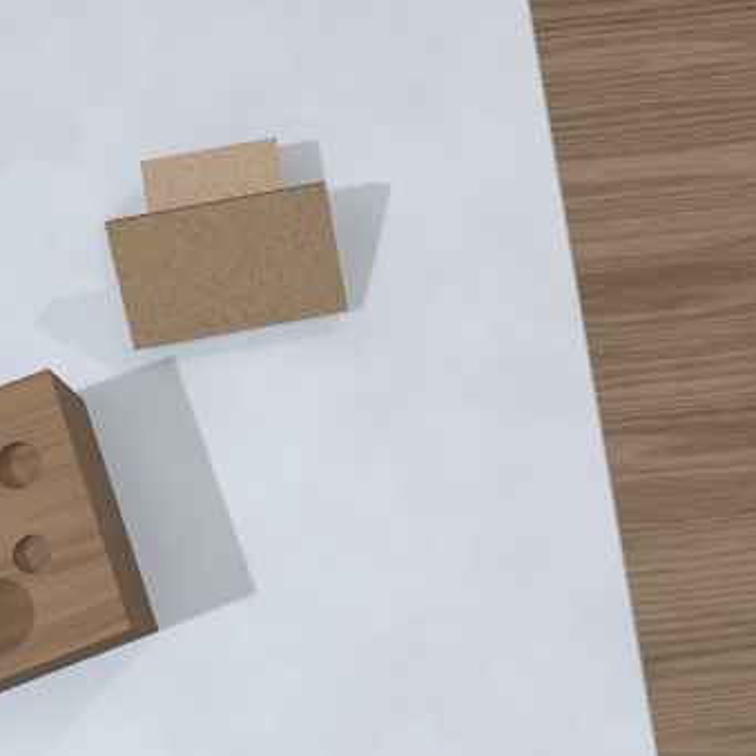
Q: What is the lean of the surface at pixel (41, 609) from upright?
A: 90°
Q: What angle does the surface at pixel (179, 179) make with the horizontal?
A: 0°
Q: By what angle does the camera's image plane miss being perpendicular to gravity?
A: 14°
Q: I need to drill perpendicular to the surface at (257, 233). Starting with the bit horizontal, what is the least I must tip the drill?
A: 59°
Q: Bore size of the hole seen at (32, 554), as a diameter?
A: 20 mm
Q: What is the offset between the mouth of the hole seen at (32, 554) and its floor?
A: 6 mm
